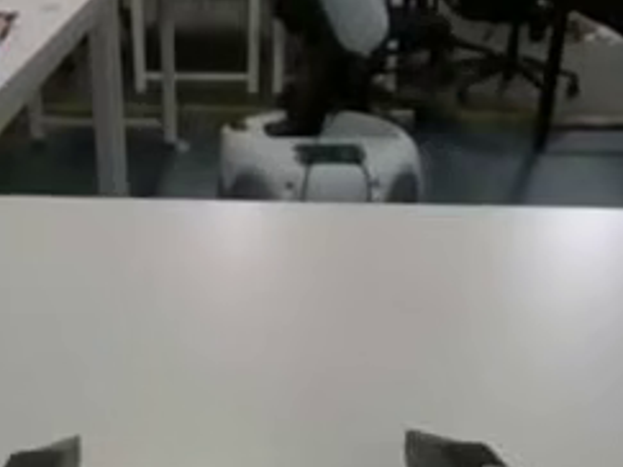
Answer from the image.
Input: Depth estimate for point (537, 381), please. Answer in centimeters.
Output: around 42.2 cm
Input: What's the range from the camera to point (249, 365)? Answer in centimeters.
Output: around 42.2 cm
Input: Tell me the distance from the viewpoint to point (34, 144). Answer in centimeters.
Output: around 319.5 cm
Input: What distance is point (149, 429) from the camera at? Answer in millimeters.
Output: around 370 mm
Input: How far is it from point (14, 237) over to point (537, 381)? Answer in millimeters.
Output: around 336 mm
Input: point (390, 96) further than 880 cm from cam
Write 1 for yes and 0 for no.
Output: 0
